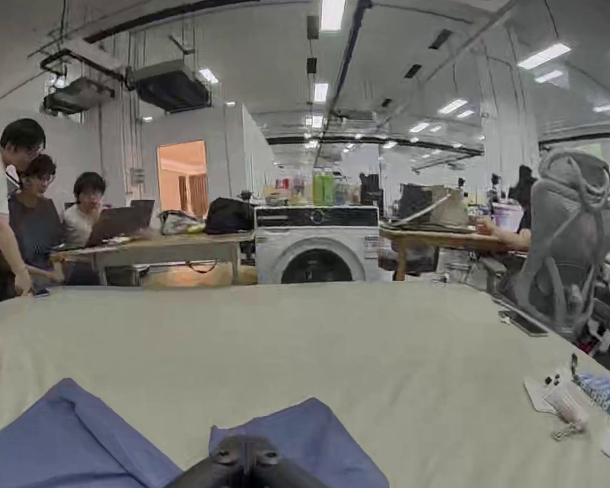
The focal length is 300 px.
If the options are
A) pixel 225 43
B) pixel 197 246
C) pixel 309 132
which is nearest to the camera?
pixel 197 246

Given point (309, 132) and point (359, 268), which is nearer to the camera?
point (359, 268)

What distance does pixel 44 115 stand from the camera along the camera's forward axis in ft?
12.621

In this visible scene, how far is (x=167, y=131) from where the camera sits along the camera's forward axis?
231.47 inches

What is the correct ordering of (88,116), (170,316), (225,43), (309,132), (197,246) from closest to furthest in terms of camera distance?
(170,316) < (197,246) < (88,116) < (225,43) < (309,132)

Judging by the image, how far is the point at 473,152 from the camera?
7343 millimetres

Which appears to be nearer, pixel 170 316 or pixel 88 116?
pixel 170 316

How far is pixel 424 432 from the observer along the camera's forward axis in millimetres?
332

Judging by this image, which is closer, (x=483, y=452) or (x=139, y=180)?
(x=483, y=452)

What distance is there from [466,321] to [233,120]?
6317 mm

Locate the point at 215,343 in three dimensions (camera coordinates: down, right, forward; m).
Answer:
(0.208, -0.188, 0.592)

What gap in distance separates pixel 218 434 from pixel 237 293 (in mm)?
725

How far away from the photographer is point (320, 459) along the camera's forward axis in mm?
280

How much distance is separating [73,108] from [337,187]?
241.87 inches

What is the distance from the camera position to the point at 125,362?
0.479 m

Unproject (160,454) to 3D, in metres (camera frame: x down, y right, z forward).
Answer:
(0.239, -0.159, 0.257)

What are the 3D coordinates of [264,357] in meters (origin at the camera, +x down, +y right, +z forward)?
(0.213, -0.074, 0.539)

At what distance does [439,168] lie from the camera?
795.0 centimetres

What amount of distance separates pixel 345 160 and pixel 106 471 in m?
8.633

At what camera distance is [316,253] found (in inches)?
57.09

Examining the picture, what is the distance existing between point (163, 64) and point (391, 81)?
5914 mm

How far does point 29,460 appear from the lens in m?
0.190

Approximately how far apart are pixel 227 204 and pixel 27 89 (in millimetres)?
6228
